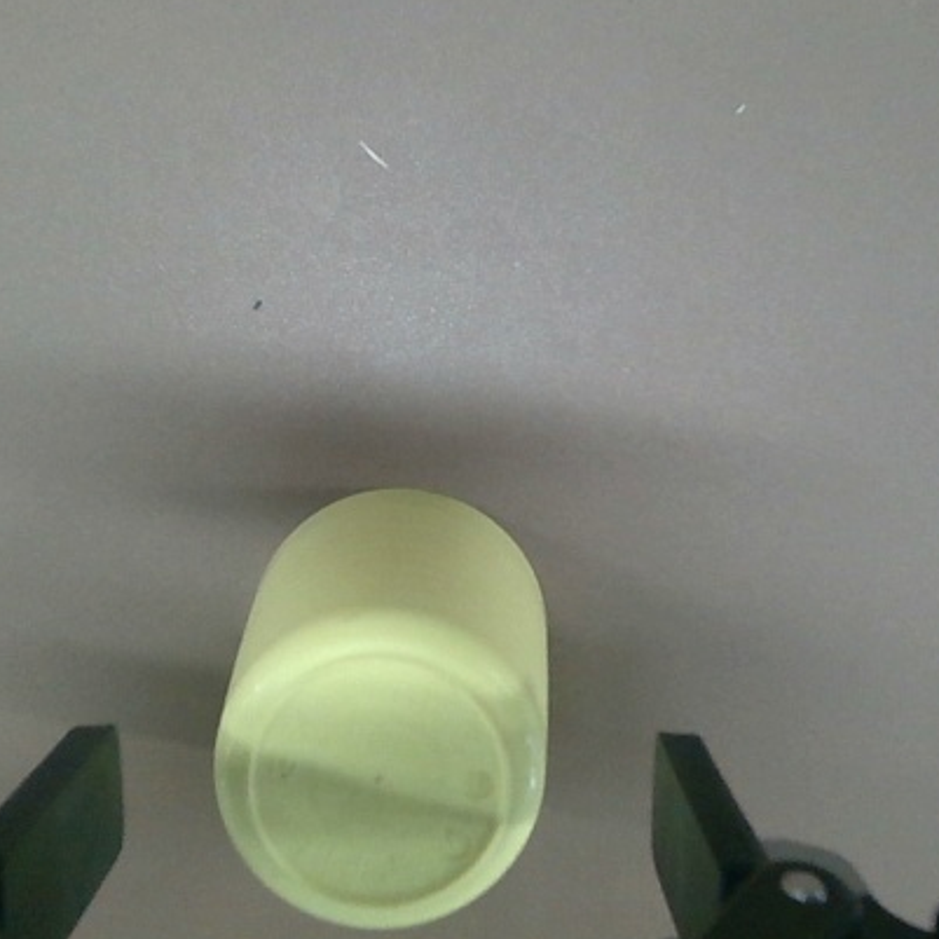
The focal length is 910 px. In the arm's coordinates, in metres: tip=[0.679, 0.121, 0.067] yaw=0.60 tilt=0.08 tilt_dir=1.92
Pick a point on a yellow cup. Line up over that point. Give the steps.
Yellow cup: at (387, 708)
Spot straight below the gripper: (395, 755)
Error right in the image ≈ -0.001 m
Error up in the image ≈ 0.014 m
Image right, in the arm's axes = (cos(yaw), sin(yaw)) = (cos(0.60), sin(0.60)) = (0.825, 0.565)
Image up, in the arm's axes = (-sin(yaw), cos(yaw)) = (-0.565, 0.825)
Move = error right × image right + error up × image up = -0.001 × (0.825, 0.565) + 0.014 × (-0.565, 0.825) = (-0.009, 0.011) m
Goal = tip + move = (0.679, 0.121) + (-0.009, 0.011) = (0.670, 0.132) m
Distance to move = √((-0.009)² + 0.011²) = 0.014 m
Lined up before the move (within 0.02 m)? 0.014 < 0.02, so yes
